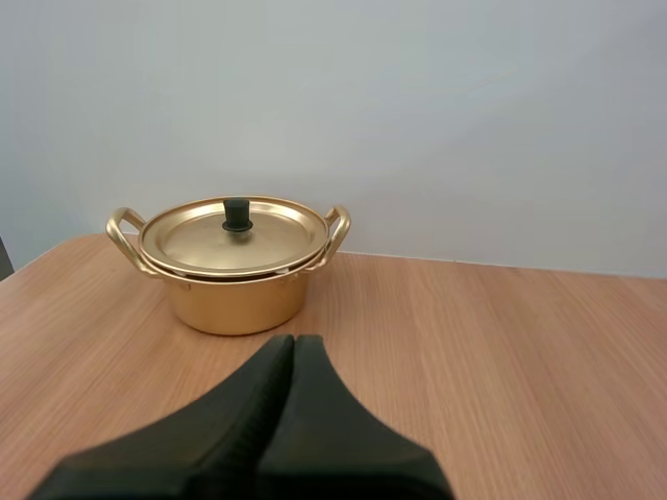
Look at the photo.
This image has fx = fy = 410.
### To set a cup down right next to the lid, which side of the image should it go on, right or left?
Left

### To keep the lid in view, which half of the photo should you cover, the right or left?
Right

